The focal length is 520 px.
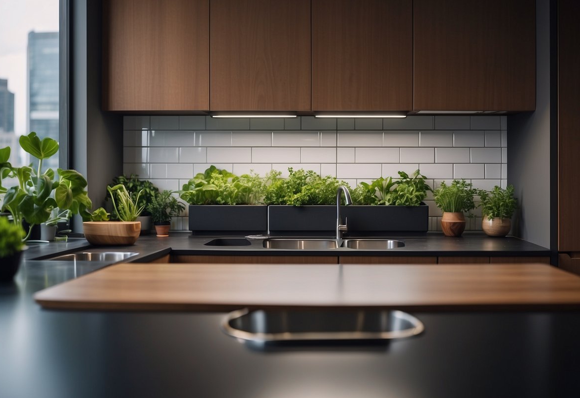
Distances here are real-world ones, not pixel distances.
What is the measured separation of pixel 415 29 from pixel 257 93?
0.93 meters

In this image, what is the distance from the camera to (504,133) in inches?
127

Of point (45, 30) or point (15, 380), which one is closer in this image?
point (15, 380)

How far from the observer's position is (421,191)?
10.0 ft

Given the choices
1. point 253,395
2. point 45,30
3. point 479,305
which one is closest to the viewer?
point 253,395

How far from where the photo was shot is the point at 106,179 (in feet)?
10.1

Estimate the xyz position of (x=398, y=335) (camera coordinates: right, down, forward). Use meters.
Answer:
(0.19, 0.24, 0.93)

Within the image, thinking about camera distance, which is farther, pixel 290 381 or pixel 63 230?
pixel 63 230

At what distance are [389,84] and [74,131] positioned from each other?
175cm

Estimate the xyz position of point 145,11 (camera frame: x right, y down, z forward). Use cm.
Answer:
(-80, -104, 288)

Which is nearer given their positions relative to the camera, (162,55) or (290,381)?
(290,381)

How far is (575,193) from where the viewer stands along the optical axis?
2.61m

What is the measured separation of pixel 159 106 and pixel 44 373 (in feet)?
7.50

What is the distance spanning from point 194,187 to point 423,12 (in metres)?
1.61

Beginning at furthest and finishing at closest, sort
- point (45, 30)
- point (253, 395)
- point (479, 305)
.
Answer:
point (45, 30) > point (479, 305) > point (253, 395)

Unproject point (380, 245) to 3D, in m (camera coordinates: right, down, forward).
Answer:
(0.51, 0.26, 2.92)

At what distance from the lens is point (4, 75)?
2312 millimetres

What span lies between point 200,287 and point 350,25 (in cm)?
203

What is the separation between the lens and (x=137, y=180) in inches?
125

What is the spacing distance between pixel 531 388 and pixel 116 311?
79 centimetres

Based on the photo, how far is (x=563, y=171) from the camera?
261cm

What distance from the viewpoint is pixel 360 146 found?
10.7 ft

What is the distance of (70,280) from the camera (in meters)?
1.43
